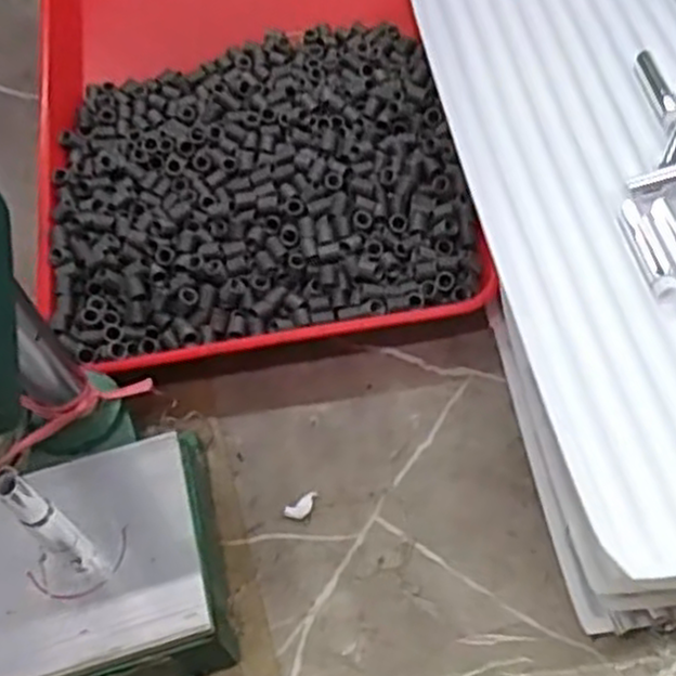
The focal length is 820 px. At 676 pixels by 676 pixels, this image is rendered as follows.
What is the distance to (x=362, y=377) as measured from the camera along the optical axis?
53.6 cm

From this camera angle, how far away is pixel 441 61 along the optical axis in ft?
1.767

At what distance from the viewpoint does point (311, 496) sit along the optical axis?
0.485 metres

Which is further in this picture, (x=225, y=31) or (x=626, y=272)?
(x=225, y=31)

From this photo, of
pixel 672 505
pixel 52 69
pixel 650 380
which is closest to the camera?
pixel 672 505

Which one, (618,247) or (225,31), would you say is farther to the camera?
(225,31)

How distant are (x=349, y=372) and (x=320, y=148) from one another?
0.529ft

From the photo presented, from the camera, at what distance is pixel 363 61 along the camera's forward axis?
0.644m

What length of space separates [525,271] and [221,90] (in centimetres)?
32.4

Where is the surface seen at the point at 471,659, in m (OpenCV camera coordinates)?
(0.070, 0.169, 0.412)

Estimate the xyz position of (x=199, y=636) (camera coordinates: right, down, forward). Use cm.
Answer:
(-6.8, 14.7, 39.8)

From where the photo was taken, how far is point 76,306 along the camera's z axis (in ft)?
1.844

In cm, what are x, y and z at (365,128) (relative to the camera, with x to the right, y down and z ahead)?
(2.1, -14.5, 59.5)

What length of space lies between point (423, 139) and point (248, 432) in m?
0.237

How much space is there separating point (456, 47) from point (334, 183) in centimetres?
11.8

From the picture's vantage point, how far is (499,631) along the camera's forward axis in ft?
1.375

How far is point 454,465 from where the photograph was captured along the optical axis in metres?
0.486

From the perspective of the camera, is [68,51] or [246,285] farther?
[68,51]

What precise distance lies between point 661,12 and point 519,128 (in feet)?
0.503

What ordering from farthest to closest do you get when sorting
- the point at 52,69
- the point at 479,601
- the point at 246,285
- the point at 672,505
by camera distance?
the point at 52,69
the point at 246,285
the point at 479,601
the point at 672,505

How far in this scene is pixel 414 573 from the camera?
0.447m

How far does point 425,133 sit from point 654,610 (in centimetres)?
35.5

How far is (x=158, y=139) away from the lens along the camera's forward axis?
0.635 metres
